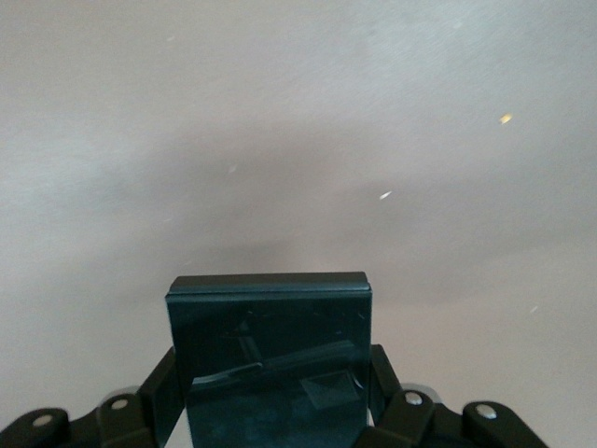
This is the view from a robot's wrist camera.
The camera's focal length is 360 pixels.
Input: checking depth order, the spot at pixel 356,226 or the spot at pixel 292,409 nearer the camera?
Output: The spot at pixel 292,409
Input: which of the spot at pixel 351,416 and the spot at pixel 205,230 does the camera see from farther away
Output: The spot at pixel 205,230
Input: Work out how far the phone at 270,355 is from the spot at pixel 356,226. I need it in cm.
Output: 11.8 centimetres
